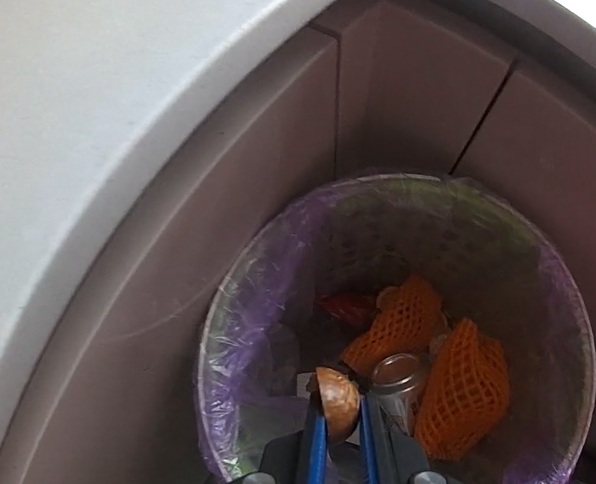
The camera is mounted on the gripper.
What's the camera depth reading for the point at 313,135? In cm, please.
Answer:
24.0 centimetres
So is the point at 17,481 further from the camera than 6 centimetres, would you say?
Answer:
yes
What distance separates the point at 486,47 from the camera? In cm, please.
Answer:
17.6 centimetres
